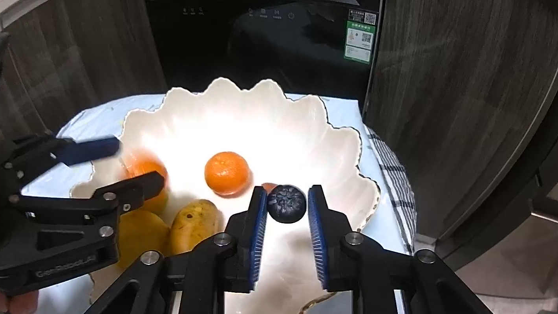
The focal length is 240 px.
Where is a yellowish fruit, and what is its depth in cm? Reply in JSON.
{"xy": [196, 223], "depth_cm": 16.7}
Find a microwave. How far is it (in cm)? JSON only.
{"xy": [297, 19], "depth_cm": 37.6}
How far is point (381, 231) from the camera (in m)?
0.20
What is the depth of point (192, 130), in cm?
28.0
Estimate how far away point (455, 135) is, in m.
0.36
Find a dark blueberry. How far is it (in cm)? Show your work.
Location: (286, 201)
Endpoints: (286, 184), (286, 223)
Size in pixels = 223 - 184 = 39 px
Real size ~ 1.9 cm
Distance from the camera = focal length * real size / size in pixels = 240 * 1.9 / 39 = 11.7 cm
